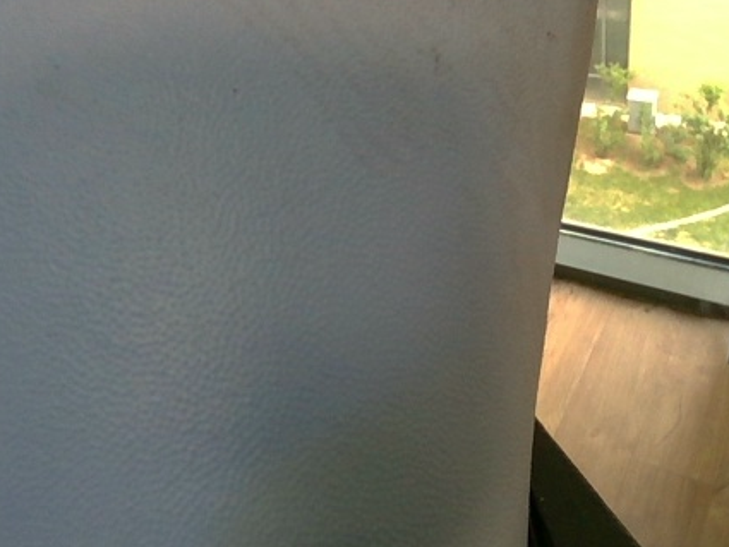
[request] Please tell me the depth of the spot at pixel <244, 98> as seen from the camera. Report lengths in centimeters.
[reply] 6.3
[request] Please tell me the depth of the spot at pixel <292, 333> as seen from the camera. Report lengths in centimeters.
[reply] 6.4
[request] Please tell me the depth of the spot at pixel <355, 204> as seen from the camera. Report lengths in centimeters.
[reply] 6.4
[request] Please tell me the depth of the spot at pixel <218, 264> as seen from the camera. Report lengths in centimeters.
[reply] 6.4
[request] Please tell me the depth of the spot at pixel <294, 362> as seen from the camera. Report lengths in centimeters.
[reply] 6.4
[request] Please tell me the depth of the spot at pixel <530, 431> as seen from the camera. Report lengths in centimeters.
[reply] 7.6
